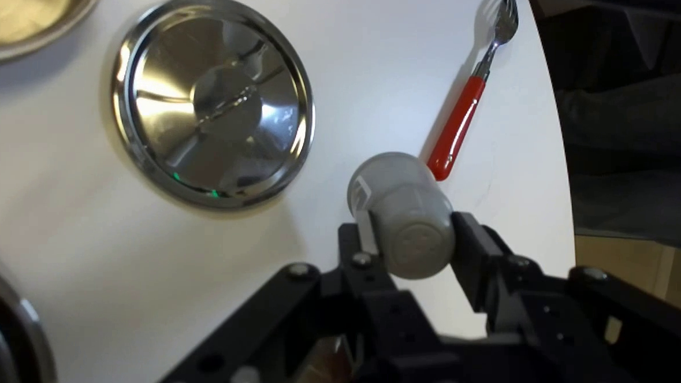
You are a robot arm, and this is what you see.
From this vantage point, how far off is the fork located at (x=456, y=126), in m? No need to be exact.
About 0.29 m

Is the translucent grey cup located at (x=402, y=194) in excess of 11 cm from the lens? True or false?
True

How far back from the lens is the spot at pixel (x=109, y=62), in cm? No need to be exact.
About 17 cm

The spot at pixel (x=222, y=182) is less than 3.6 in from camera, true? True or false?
False

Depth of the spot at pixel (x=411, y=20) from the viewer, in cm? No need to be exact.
About 28 cm

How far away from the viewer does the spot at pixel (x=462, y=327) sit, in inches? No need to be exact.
About 12 in

